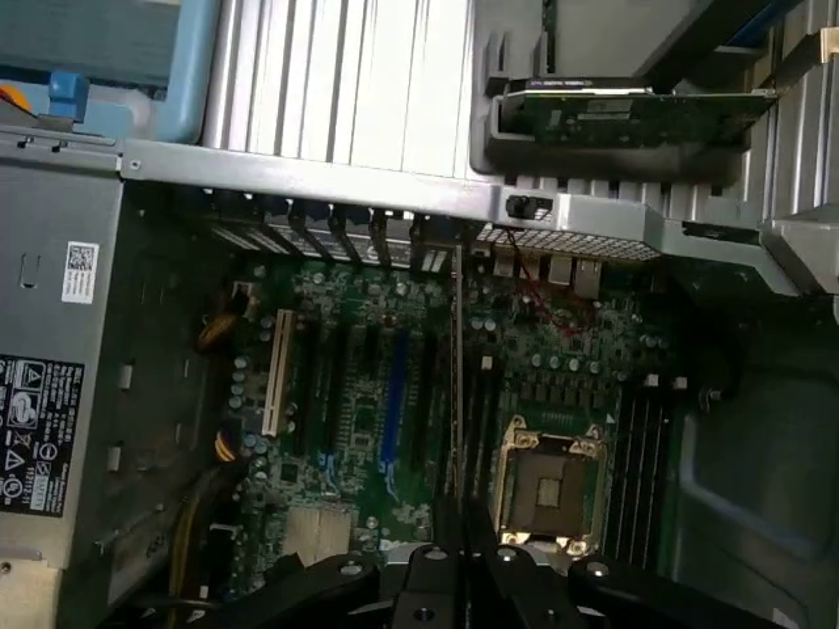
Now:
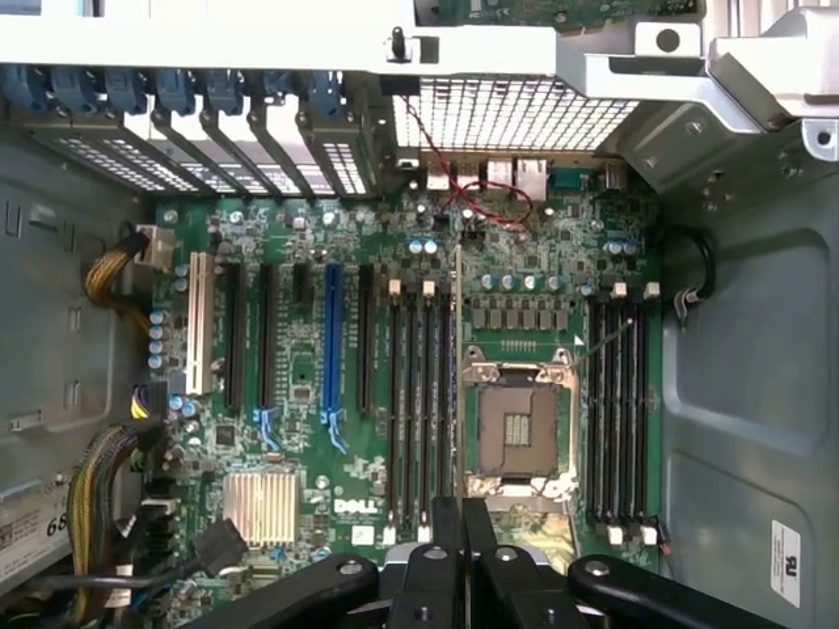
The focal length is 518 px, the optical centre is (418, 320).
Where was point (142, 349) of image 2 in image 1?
[221, 388]
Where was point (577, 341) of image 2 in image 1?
[609, 419]
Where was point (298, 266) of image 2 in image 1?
[370, 329]
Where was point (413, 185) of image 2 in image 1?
[480, 269]
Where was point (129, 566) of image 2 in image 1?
[206, 588]
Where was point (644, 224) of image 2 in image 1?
[677, 321]
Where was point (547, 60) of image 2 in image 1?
[637, 229]
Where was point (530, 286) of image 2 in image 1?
[573, 368]
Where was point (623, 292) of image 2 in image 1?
[655, 383]
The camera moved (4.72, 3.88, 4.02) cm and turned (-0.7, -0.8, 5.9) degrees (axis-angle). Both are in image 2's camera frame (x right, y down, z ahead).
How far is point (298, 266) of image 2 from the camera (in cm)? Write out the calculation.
Same point in image 1: (370, 329)
Lens distortion: small
Without the rotation = (370, 329) rotated by (0.7, 0.8, -5.9) degrees = (378, 327)
Disparity in x = 378 − 298 = 80 px
Pixels from centre = 378 − 418 = -40 px
Depth = (focal length × move right − pixels from centre × move ahead) ÷ disparity = (518 × 4.72 − (-40) × 4.02) ÷ 80 = (2444.96 − (-160.8)) ÷ 80 = 2605.76 ÷ 80 = 32.6 cm
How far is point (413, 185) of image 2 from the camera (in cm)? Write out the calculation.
Same point in image 1: (480, 269)
Lens distortion: small
Without the rotation = (480, 269) rotated by (0.7, 0.8, -5.9) degrees = (482, 256)
Disparity in y = 256 − 185 = 71 px
Pixels from centre = 256 − 320 = -64 px
Depth = (focal length × move down − pixels from centre × move ahead) ÷ disparity = (518 × 3.88 − (-64) × 4.02) ÷ 71 = (2009.84 − (-257.28)) ÷ 71 = 2267.12 ÷ 71 = 31.9 cm
